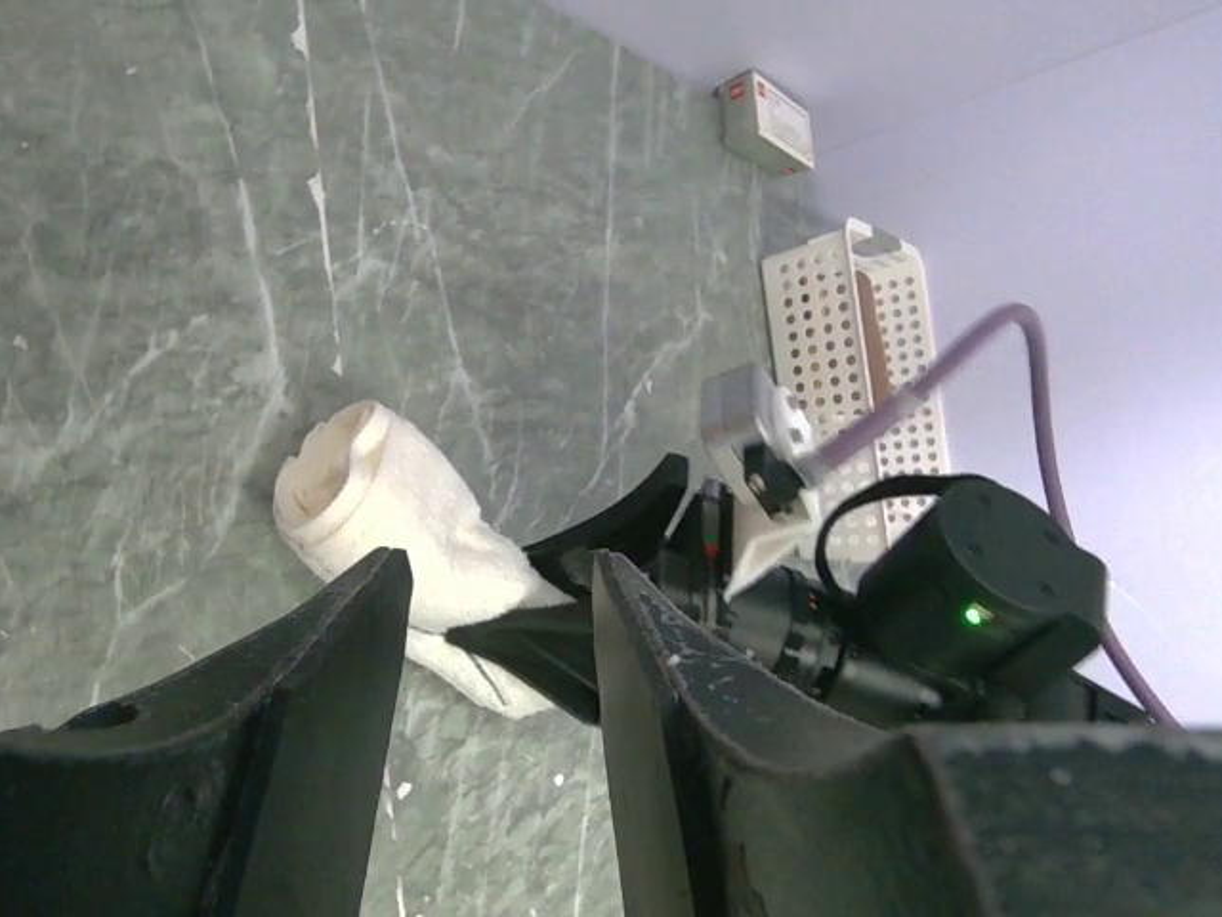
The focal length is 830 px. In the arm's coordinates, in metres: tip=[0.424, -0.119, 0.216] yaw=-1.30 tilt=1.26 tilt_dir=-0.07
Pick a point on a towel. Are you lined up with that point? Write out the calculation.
Towel: pixel (373, 491)
Going straight down, the gripper lands at: (77, 599)
Gap right in the picture: about 0.083 m
Gap up in the picture: about 0.043 m
Picture right, in the arm's axes = (cos(yaw), sin(yaw)) = (cos(-1.30), sin(-1.30)) = (0.267, -0.964)
Picture up, in the arm's axes = (-sin(yaw), cos(yaw)) = (0.964, 0.267)
Move = gap right * picture right + gap up * picture up = 0.083 * (0.267, -0.964) + 0.043 * (0.964, 0.267) = (0.064, -0.069) m
Goal = tip + move = (0.424, -0.119) + (0.064, -0.069) = (0.488, -0.188) m
Distance to move = sqrt(0.064^2 + (-0.069)^2) = 0.094 m
Lined up (within 0.02 m)? 0.094 >= 0.02, so no
